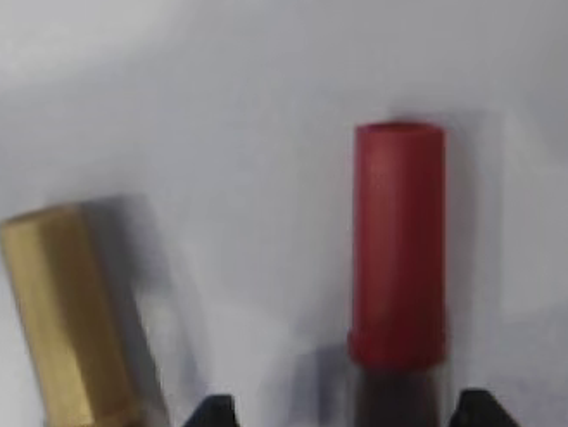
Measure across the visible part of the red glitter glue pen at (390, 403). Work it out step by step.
Physical size: about 1.2 cm
Endpoints: (354, 403), (441, 403)
Size in pixels = 441 - 354 = 87 px
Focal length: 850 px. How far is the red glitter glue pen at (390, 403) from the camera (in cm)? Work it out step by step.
Distance from the camera = focal length * physical size / size in pixels = 850 * 1.2 / 87 = 11.7 cm
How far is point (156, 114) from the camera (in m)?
0.12
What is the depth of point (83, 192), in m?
0.12
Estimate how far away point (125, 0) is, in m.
0.12
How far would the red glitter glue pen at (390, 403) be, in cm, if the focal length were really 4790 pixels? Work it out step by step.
Distance from the camera = focal length * physical size / size in pixels = 4790 * 1.2 / 87 = 66.1 cm
